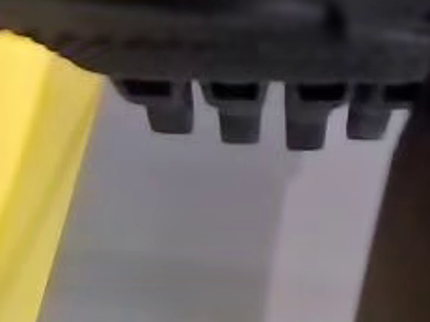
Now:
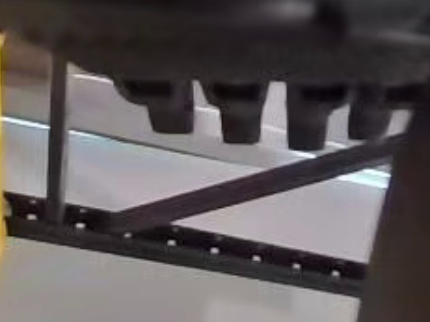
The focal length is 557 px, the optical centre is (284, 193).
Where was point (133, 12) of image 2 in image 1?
on the gripper
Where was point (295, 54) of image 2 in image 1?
on the gripper
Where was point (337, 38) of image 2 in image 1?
on the gripper
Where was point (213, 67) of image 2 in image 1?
on the gripper
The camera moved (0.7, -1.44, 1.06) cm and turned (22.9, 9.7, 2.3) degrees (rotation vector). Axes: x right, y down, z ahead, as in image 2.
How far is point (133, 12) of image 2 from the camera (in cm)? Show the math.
In image 1: it moves with the camera, so can't triangulate
Depth by eye ≈ 5.6 cm
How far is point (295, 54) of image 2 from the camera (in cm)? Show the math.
In image 1: it moves with the camera, so can't triangulate
Depth by eye ≈ 6.7 cm
